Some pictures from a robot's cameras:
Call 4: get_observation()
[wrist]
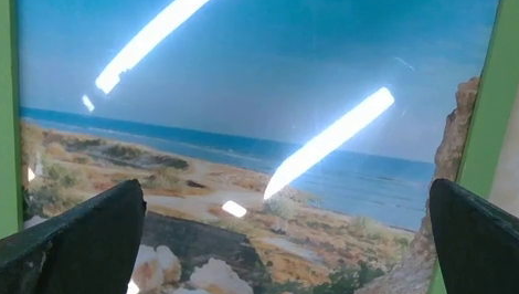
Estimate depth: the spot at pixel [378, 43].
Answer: 0.297 m
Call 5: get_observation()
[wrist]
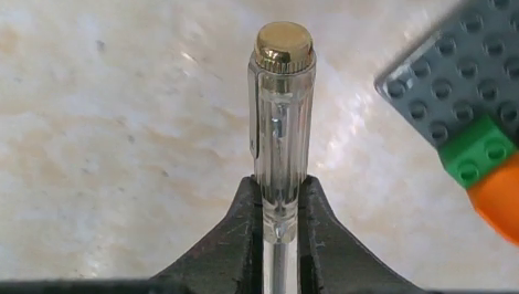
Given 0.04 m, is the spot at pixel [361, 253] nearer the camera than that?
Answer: no
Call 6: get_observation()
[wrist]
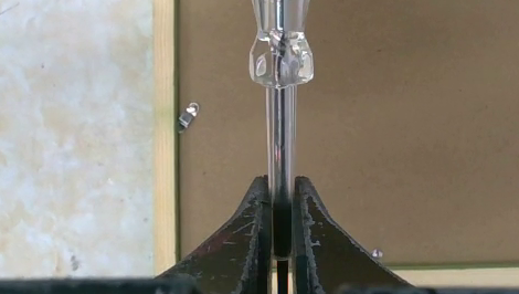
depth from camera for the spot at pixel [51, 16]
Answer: 0.358 m
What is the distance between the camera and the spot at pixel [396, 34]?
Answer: 0.335 m
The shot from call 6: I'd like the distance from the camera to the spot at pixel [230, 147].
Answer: 0.344 m
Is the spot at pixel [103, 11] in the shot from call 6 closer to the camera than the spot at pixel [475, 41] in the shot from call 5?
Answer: no
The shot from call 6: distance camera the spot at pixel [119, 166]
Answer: 0.359 m
